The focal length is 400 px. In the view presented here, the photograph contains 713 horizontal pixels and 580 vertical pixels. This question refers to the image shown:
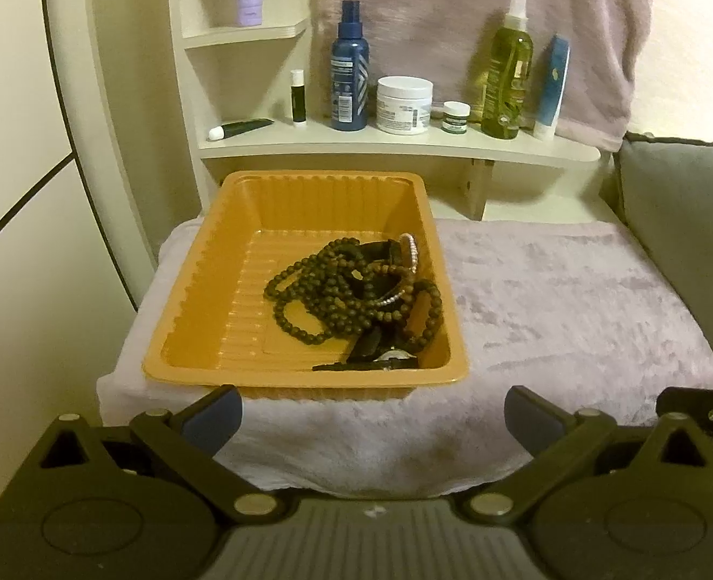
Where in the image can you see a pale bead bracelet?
(411, 256)

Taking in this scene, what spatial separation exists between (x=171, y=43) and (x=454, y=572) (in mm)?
552

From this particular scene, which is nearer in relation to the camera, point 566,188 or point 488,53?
point 488,53

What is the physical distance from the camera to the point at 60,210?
427mm

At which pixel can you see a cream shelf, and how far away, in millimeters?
[385, 145], 413 millimeters

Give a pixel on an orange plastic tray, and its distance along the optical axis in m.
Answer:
(212, 295), 0.324 m

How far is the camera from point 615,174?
49.7 cm

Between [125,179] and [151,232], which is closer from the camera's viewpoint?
[125,179]

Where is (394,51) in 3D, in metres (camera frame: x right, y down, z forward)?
(0.040, -0.274, 0.403)

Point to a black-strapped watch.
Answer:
(380, 357)

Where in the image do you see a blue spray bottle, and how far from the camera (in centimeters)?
(349, 67), 37.9 centimeters

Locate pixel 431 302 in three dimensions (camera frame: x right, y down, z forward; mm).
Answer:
(52, 8, 275)

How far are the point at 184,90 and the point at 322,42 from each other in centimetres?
16.5

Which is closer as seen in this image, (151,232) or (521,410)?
(521,410)

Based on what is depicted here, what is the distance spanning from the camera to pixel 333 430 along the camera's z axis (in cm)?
28.9

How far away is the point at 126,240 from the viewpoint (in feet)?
1.84

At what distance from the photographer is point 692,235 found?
342 mm

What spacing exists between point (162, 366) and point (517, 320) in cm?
29.3

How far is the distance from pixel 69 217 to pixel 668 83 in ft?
2.99

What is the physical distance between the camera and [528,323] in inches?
13.56

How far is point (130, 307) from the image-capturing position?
0.64 meters

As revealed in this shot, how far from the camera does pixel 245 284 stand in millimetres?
377

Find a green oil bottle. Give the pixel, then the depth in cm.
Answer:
[506, 73], 37.8 cm
